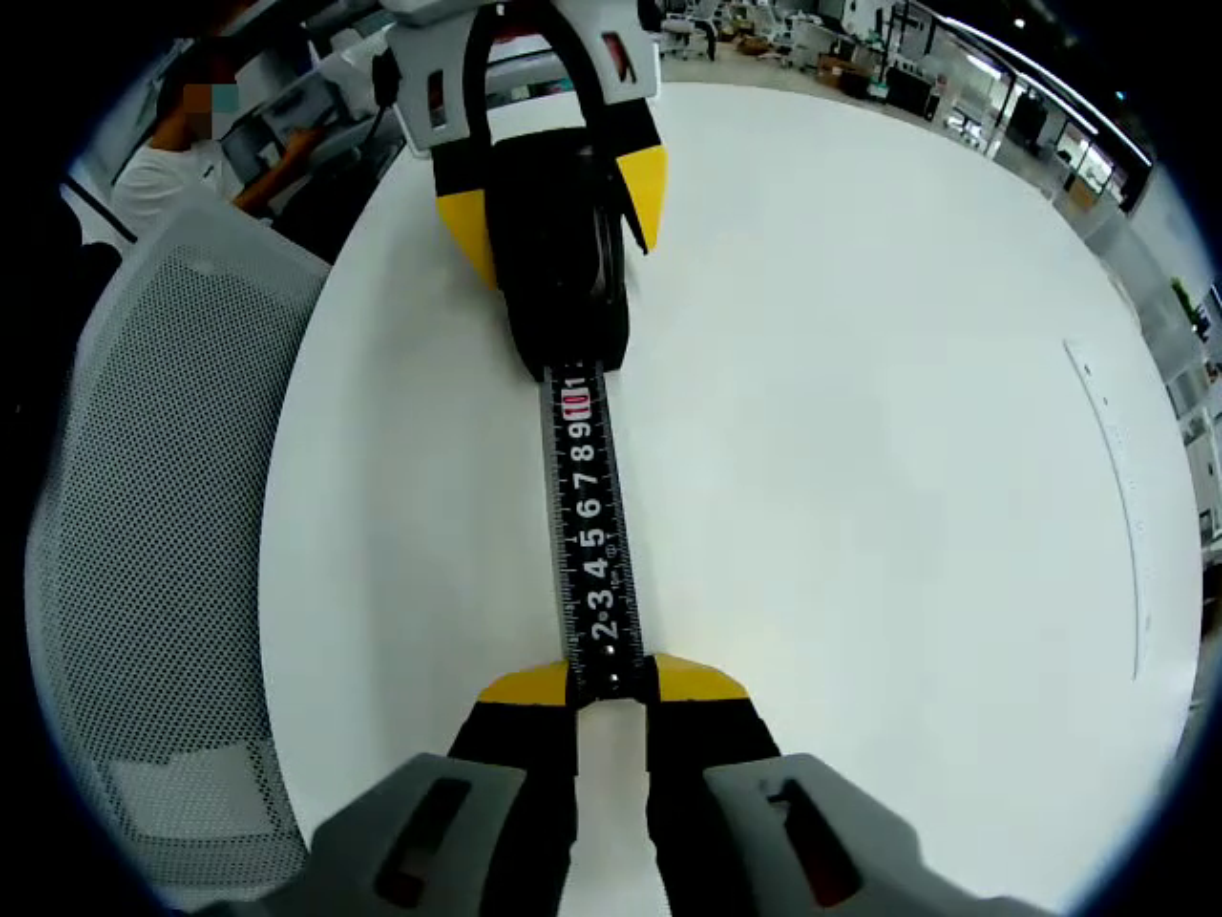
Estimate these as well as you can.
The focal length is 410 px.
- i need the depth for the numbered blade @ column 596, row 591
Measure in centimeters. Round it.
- Roughly 12 cm from the viewpoint.
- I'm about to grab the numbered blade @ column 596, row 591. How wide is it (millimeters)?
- About 24 mm.
